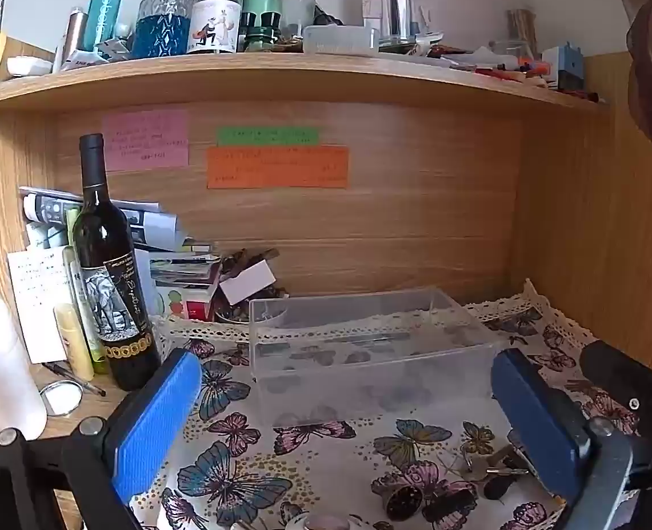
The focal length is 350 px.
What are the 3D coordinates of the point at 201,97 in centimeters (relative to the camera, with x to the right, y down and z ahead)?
(-16.5, -21.5, 39.9)

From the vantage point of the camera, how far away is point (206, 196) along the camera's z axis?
1.613 feet

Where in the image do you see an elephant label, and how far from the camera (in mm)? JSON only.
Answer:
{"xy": [112, 276], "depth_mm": 316}

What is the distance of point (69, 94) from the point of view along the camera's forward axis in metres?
0.270

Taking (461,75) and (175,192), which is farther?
(175,192)

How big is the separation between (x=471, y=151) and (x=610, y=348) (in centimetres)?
48.7

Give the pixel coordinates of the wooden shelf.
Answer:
(288, 76)

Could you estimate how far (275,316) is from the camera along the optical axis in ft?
1.514

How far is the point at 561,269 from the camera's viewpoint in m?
0.459

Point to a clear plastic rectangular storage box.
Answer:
(369, 339)

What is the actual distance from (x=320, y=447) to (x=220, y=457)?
93 millimetres

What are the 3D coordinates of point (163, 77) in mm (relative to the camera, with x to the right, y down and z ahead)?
(-150, -167, 261)

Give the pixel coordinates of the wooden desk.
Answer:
(60,423)

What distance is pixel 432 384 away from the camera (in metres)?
0.335

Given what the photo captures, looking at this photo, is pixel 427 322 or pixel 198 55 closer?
pixel 198 55

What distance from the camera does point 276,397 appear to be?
0.304 meters

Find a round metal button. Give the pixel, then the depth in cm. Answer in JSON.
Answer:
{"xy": [327, 525], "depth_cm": 18.6}

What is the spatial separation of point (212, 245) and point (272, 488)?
365 millimetres

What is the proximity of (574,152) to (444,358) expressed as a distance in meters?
0.370

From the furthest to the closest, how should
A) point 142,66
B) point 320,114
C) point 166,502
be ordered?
point 320,114
point 142,66
point 166,502

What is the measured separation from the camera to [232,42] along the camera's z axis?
27.8cm

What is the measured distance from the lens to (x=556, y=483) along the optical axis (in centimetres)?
5.6
